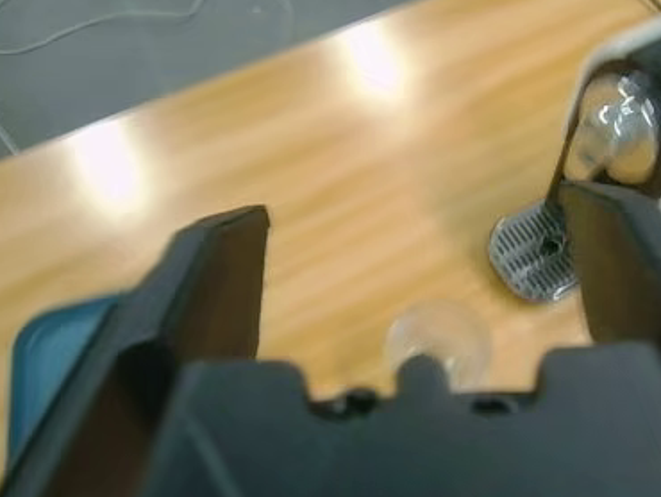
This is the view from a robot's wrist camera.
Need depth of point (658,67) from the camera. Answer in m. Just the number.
0.271
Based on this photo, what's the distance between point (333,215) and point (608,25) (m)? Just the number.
0.390
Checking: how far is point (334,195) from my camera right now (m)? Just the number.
0.524
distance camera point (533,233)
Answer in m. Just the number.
0.442
